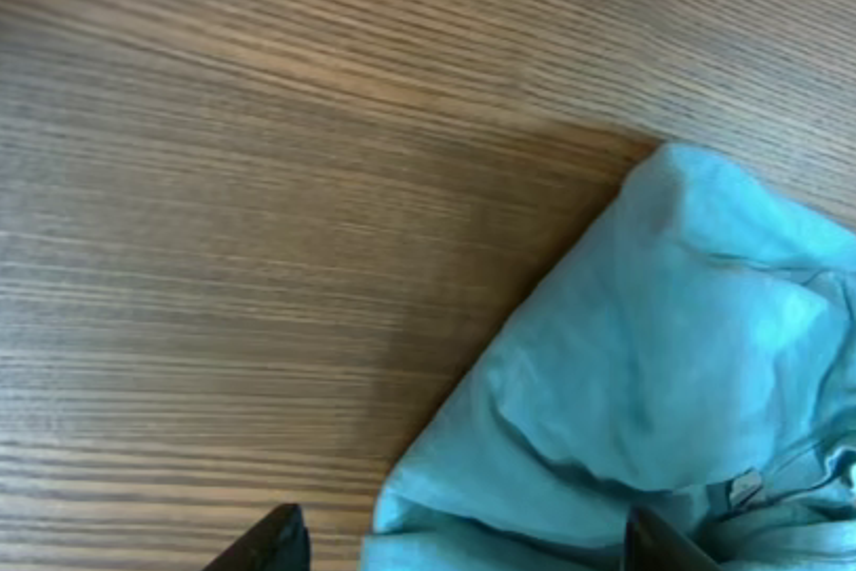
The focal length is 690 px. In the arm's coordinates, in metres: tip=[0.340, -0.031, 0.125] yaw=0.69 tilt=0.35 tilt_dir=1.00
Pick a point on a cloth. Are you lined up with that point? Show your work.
Cloth: at (730, 361)
Spot straight below the gripper: (328, 259)
Error right in the picture ≈ 0.125 m
Error up in the picture ≈ -0.033 m
Picture right, in the arm's axes = (cos(yaw), sin(yaw)) = (cos(0.69), sin(0.69)) = (0.771, 0.637)
Picture up, in the arm's axes = (-sin(yaw), cos(yaw)) = (-0.637, 0.771)
Move = error right × picture right + error up × picture up = 0.125 × (0.771, 0.637) + (-0.033) × (-0.637, 0.771) = (0.117, 0.054) m
Goal = tip + move = (0.340, -0.031) + (0.117, 0.054) = (0.457, 0.023) m
Length of the move = √(0.117² + 0.054²) = 0.129 m
Lined up (within 0.02 m)? 0.129 ≥ 0.02, so no
